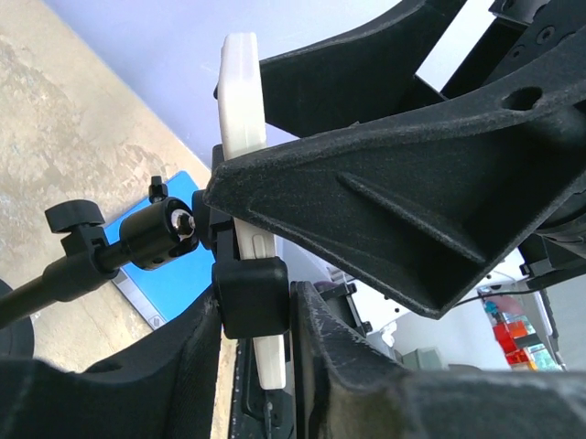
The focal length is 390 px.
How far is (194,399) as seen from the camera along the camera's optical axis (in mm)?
80

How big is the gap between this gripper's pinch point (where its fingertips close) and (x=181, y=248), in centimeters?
5.7

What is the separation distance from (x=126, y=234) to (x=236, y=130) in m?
0.104

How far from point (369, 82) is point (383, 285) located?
102 mm

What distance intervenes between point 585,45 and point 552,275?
41.9 cm

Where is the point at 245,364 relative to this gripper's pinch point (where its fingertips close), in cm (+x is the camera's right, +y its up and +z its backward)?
(-4.9, -15.6, -34.3)

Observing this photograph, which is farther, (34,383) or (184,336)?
(184,336)

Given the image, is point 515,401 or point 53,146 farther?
point 53,146

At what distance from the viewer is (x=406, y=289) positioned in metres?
0.120

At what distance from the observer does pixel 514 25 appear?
0.156 metres

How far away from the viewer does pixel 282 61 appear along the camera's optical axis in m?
0.167

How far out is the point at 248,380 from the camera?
47.3 centimetres

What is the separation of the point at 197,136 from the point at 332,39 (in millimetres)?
511

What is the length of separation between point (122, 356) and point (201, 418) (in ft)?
0.077

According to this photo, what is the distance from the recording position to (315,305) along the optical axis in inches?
4.59

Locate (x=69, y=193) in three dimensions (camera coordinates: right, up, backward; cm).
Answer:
(-21.7, 2.5, -37.4)

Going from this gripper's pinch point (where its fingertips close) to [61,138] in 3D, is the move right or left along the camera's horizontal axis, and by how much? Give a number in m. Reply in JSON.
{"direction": "left", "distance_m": 0.226}

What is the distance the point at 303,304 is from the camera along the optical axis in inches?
4.65

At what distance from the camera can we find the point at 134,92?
540mm

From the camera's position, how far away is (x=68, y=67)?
0.449 metres

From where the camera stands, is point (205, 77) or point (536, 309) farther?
point (536, 309)

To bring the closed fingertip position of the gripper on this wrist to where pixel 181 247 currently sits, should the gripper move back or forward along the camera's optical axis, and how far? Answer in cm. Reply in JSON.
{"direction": "forward", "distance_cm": 3.7}

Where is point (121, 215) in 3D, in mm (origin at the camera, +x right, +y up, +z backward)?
(-186, 4, -420)

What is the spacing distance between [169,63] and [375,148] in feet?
1.788

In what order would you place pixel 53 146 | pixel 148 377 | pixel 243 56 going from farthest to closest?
pixel 53 146
pixel 243 56
pixel 148 377

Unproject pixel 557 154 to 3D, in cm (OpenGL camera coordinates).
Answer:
(6.8, 1.7, -10.2)

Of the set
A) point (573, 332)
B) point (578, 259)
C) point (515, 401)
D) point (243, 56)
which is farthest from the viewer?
point (573, 332)
